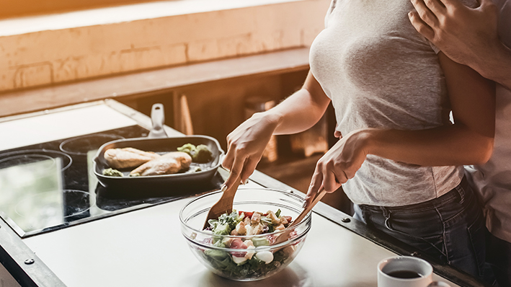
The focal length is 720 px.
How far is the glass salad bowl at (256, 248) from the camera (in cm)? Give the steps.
Edges: (181, 228), (310, 228)
Physical size: about 23.6 cm
Size in the image = 310 - 181 = 129 px
Depth = focal length * physical size / size in the image = 720 * 23.6 / 129 = 131.7 cm
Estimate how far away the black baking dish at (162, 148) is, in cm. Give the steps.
Edges: (93, 168), (219, 163)
Physical size: about 31.8 cm
Size in the image = sqrt((219 - 93)^2 + (168 - 163)^2) = 126 px
Depth = focal length * physical size / size in the image = 720 * 31.8 / 126 = 181.7 cm
